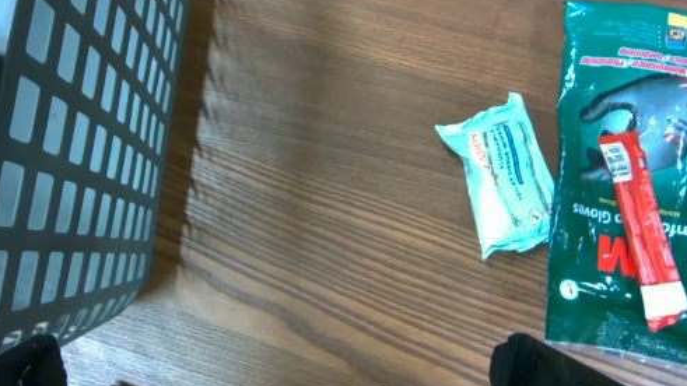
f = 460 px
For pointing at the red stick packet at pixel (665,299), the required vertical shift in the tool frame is down.
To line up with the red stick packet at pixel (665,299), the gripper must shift right.
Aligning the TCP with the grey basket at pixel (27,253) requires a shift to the left.
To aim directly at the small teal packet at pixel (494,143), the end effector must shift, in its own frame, down.
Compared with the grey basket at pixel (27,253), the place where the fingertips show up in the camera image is lower.
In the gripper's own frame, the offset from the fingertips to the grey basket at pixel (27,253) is 11.5 cm left, 4.0 cm down and 10.0 cm forward.
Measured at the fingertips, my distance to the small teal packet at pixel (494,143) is 32.5 cm.
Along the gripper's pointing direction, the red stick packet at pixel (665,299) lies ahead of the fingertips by 20.4 cm.
